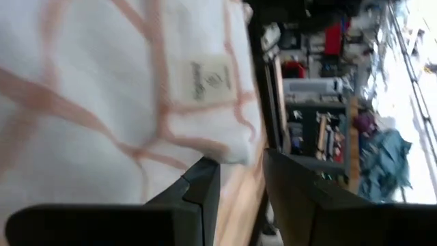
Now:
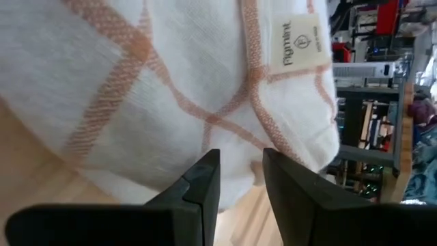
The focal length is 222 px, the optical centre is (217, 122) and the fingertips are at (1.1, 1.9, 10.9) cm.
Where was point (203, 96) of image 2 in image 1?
[125, 133]
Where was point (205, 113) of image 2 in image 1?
[130, 148]
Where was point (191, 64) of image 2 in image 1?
[109, 106]
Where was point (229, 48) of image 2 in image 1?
[146, 87]
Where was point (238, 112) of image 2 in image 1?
[159, 144]
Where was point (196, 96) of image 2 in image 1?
[119, 135]
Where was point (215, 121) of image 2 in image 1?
[141, 155]
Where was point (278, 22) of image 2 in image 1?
[188, 62]
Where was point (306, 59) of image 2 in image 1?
[218, 95]
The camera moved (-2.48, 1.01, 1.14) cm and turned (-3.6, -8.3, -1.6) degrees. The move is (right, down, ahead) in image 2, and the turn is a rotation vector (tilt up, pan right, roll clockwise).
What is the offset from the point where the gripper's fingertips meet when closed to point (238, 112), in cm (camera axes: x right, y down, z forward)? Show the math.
Same point in image 1: (159, 144)
Lens distortion: small
Without the rotation = (159, 144) rotated by (3.6, 8.3, 1.6) degrees = (192, 128)
Disparity in x = 192 - 238 = -46 px
Pixels from centre = 192 - 217 = -25 px
Depth = (focal length * move right - pixels from centre * move ahead) / disparity = (222 * (-2.48) - (-25) * 1.14) / (-46) = (-550.56 - (-28.5)) / (-46) = -522.06 / (-46) = 11.3 cm
Right of the camera = (x - centre x) * depth / focal length = (238 - 217) * 11.3 / 222 = 1.1 cm
Down from the camera = (y - centre y) * depth / focal length = (112 - 122) * 11.3 / 222 = -0.5 cm
From the fingertips = (right, down, depth) - fingertips = (1.1, -0.5, 11.3) - (1.1, 1.9, 10.9) = (0.0, -2.4, 0.4) cm
Between the fingers? no
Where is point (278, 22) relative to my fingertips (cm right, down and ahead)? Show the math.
Same point in image 1: (188, 62)
Lens distortion: small
Without the rotation = (188, 62) rotated by (3.6, 8.3, 1.6) degrees = (222, 47)
Disparity in x = 222 - 278 = -56 px
Pixels from centre = 222 - 217 = 5 px
Depth = (focal length * move right - pixels from centre * move ahead) / disparity = (222 * (-2.48) - 5 * 1.14) / (-56) = (-550.56 - 5.7) / (-56) = -556.26 / (-56) = 9.9 cm
Right of the camera = (x - centre x) * depth / focal length = (278 - 217) * 9.9 / 222 = 2.7 cm
Down from the camera = (y - centre y) * depth / focal length = (22 - 122) * 9.9 / 222 = -4.5 cm
From the fingertips = (right, down, depth) - fingertips = (2.7, -4.5, 9.9) - (1.1, 1.9, 10.9) = (1.6, -6.4, -1.0) cm
Between the fingers? no
